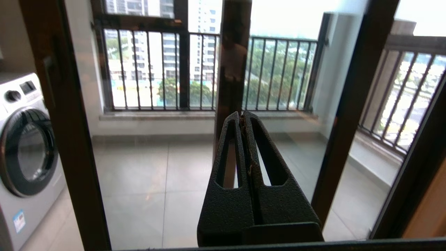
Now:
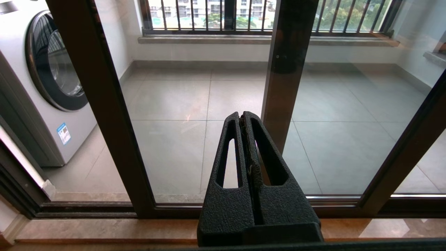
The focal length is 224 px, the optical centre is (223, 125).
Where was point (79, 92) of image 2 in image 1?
[40, 176]
